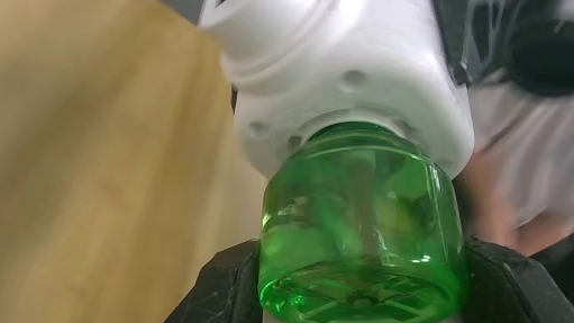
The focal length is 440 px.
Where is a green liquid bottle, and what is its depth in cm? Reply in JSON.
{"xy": [363, 239], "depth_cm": 7.5}
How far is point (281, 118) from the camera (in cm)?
9.1
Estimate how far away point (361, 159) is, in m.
0.081
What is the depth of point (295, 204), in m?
0.082
